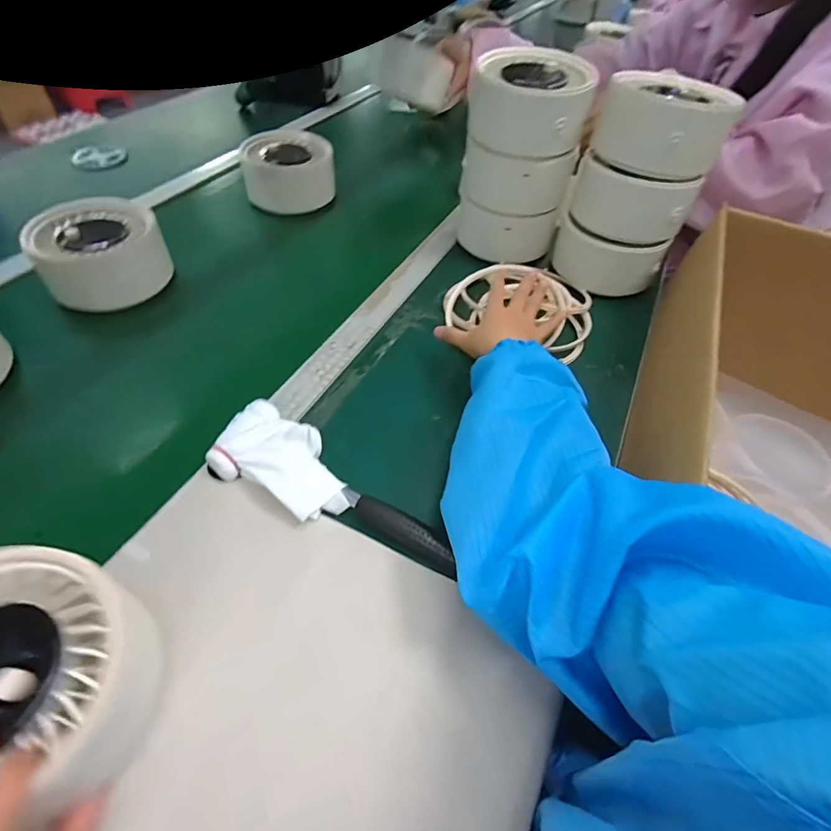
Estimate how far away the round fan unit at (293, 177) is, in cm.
76.8
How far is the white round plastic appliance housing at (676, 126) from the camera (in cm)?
53.5
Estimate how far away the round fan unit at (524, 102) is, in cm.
54.9
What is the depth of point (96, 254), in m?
0.542
